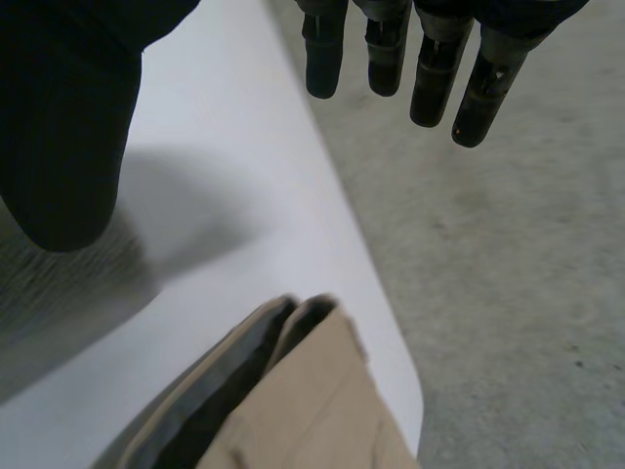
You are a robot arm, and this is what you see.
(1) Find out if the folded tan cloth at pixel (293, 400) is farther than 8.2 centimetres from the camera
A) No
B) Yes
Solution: B
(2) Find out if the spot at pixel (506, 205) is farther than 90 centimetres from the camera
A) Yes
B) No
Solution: B
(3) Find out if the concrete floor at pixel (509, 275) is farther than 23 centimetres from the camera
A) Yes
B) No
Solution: A
